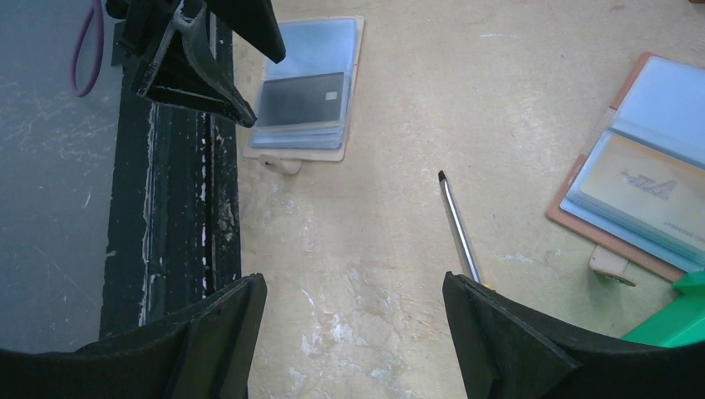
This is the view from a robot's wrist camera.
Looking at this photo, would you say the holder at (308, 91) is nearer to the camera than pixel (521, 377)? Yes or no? no
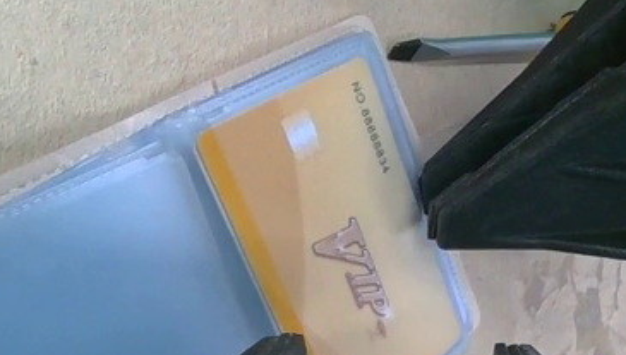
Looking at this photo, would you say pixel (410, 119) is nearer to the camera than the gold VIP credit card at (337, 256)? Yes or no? no
